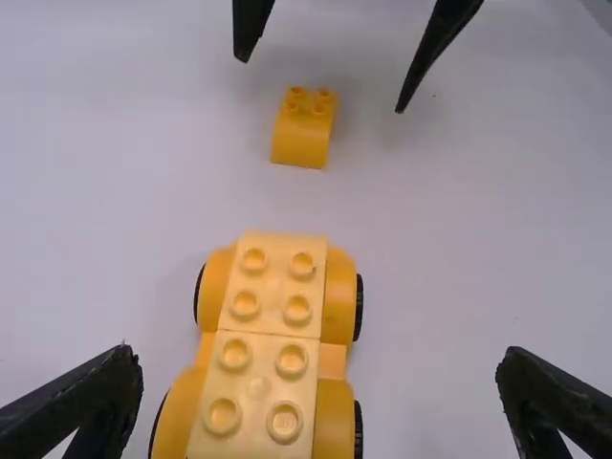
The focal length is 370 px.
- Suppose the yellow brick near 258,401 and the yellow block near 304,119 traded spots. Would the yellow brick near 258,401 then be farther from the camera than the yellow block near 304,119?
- Yes.
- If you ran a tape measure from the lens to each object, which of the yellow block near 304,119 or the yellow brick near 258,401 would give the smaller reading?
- The yellow brick.
